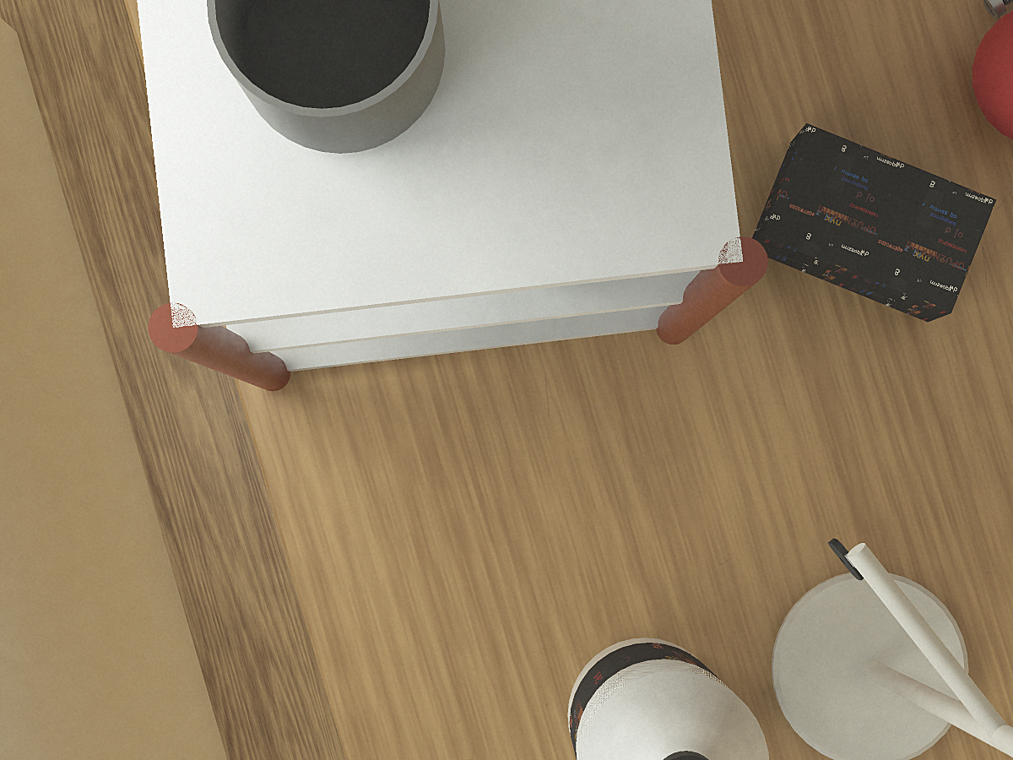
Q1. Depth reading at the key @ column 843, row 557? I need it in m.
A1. 0.97

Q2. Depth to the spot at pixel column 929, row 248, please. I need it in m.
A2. 1.22

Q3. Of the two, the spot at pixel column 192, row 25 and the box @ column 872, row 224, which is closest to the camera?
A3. spot at pixel column 192, row 25

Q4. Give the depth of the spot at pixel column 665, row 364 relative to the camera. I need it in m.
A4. 1.29

